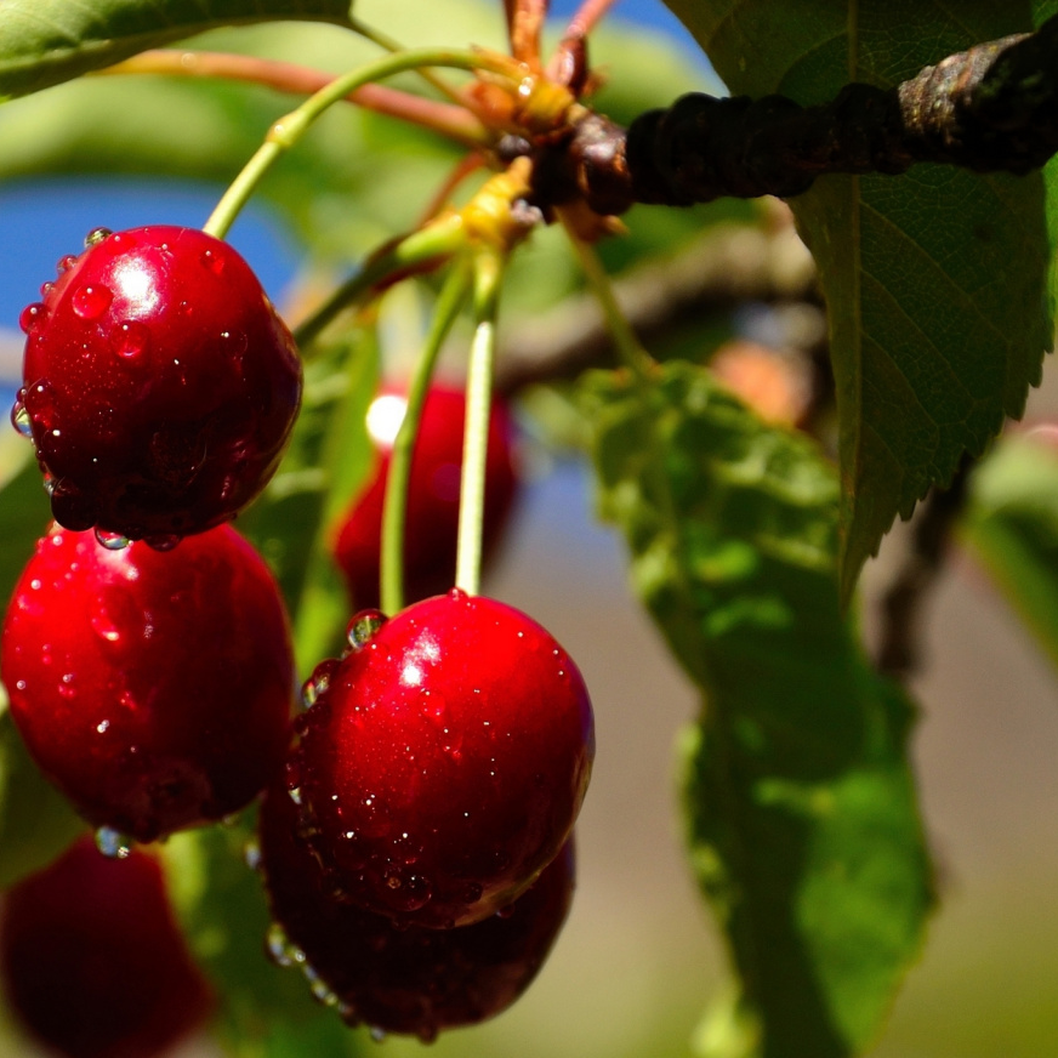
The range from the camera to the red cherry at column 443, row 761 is 13.3 centimeters.
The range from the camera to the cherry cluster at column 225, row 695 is 14.1 centimeters.
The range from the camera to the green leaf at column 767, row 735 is 17.6 centimeters.
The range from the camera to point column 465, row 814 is 13.2 centimeters.
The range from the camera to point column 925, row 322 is 13.1 centimeters.
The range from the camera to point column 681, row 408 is 18.1 centimeters.
